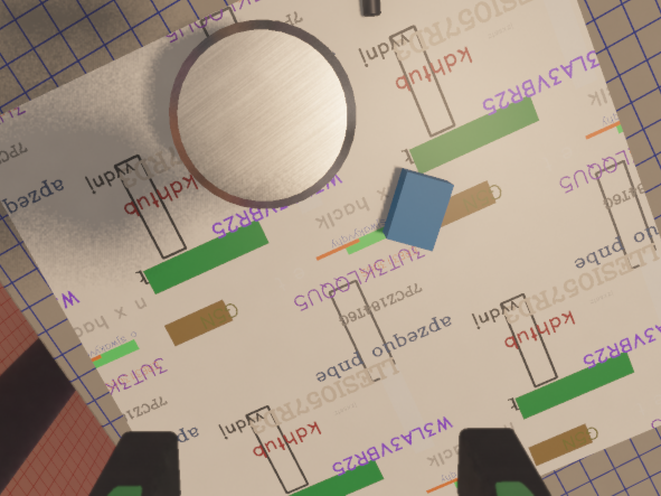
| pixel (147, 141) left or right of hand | left |
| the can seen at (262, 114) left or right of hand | left |
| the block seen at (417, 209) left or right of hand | right |
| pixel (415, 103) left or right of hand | right |
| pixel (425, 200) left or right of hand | right |
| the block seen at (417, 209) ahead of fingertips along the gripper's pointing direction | 9.9 inches |
